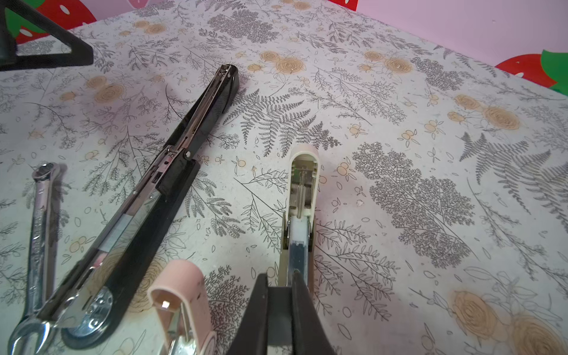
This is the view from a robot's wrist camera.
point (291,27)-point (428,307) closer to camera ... Point (428,307)
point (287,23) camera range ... 15.5 inches
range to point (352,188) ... 8.0 inches
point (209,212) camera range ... 7.4 inches
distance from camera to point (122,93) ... 11.2 inches
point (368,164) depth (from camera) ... 8.6 inches
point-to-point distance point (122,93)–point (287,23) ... 12.3 inches
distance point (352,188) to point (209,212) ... 5.6 inches
